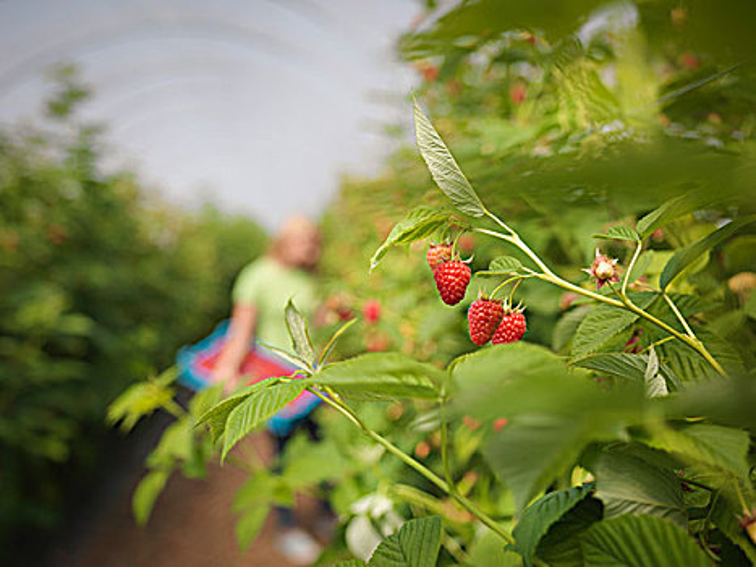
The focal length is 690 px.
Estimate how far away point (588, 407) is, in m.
0.218
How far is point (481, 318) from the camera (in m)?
0.410
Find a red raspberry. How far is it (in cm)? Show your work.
Position in the image: (484, 319)
Opposite edges: (476, 344), (491, 300)
Apparent size = sqrt((491 - 476)^2 + (344 - 300)^2) = 46 px
Actual size ≈ 2.7 cm
Depth = focal length * actual size / apparent size = 690 * 2.7 / 46 = 40.5 cm
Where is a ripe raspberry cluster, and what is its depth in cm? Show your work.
Position in the image: (483, 308)
Opposite edges: (428, 250), (513, 341)
Apparent size = sqrt((513 - 428)^2 + (341 - 250)^2) = 125 px
Actual size ≈ 7.4 cm
Depth = focal length * actual size / apparent size = 690 * 7.4 / 125 = 40.8 cm
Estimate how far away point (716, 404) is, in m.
0.224
